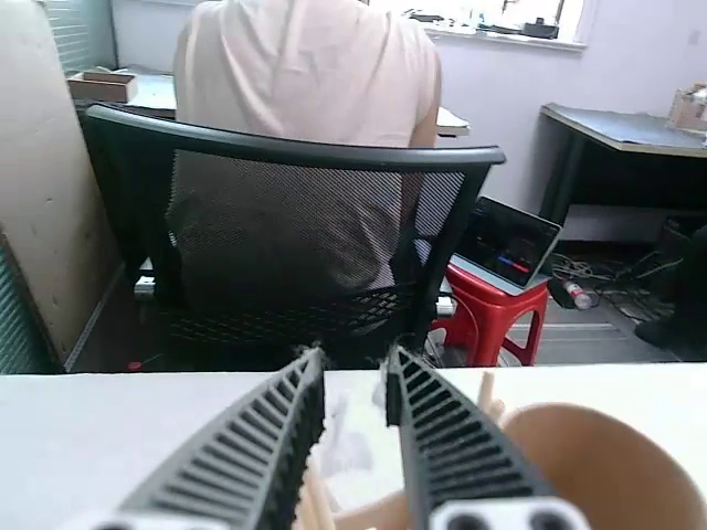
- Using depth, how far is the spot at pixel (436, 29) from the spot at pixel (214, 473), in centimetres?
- From the spot at pixel (436, 29) to the spot at pixel (214, 473) it is 225.0 cm.
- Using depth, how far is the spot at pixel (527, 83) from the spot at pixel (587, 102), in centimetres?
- From the spot at pixel (527, 83) to the spot at pixel (587, 102) it is 31.3 cm.
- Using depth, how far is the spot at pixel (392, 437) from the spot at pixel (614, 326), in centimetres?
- From the spot at pixel (392, 437) to the spot at pixel (614, 326) it is 183.1 cm.
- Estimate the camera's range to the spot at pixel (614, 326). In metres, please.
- The distance between the lens and the spot at pixel (614, 326) is 1.935 m.
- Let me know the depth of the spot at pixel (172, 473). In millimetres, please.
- From the lens, the spot at pixel (172, 473) is about 83 mm away.
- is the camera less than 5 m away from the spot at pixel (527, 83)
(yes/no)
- yes
